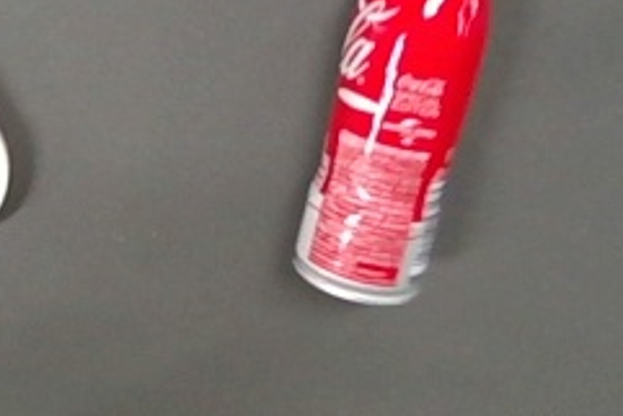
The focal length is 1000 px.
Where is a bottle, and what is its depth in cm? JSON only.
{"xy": [414, 47], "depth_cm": 36.5}
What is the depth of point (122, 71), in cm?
41.6
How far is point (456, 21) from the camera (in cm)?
36.6
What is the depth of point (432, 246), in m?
0.43
